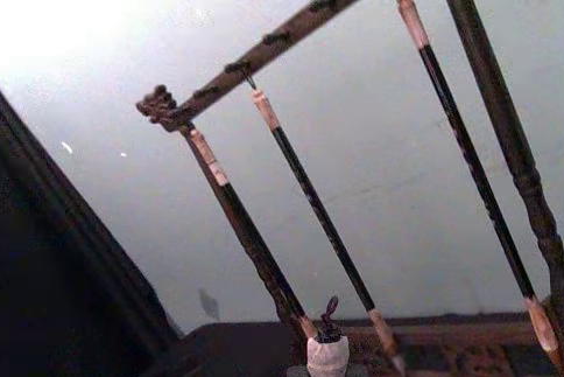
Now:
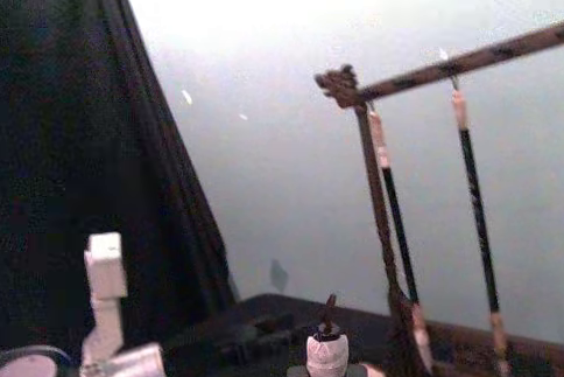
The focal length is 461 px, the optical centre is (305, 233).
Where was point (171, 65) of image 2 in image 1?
[40, 119]
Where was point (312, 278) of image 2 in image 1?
[240, 299]
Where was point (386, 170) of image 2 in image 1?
[225, 187]
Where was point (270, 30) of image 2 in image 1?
[117, 60]
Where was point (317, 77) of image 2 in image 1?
[137, 105]
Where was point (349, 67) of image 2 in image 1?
[162, 87]
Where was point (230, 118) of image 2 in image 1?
[112, 158]
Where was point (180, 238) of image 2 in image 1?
[102, 292]
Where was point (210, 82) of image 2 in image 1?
[81, 126]
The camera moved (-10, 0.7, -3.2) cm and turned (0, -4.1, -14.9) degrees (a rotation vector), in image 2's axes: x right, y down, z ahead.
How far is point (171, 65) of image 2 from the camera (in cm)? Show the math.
In image 1: (40, 119)
Lens distortion: small
With the camera's turn undone = (40, 119) rotated by (0, 4.1, 14.9) degrees = (118, 65)
Parallax in x = 118 - 171 = -53 px
Pixels from centre = 118 - 305 = -187 px
Depth = (focal length * move right - pixels from centre * move ahead) / parallax = (461 * (-10) - (-187) * (-3.2)) / (-53) = (-4610 - 598.4) / (-53) = -5208.4 / (-53) = 98.3 cm
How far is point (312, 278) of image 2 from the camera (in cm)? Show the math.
In image 1: (240, 299)
Lens distortion: small
With the camera's turn undone = (240, 299) rotated by (0, 4.1, 14.9) degrees = (258, 284)
Parallax in x = 258 - 312 = -54 px
Pixels from centre = 258 - 305 = -47 px
Depth = (focal length * move right - pixels from centre * move ahead) / parallax = (461 * (-10) - (-47) * (-3.2)) / (-54) = (-4610 - 150.4) / (-54) = -4760.4 / (-54) = 88.2 cm
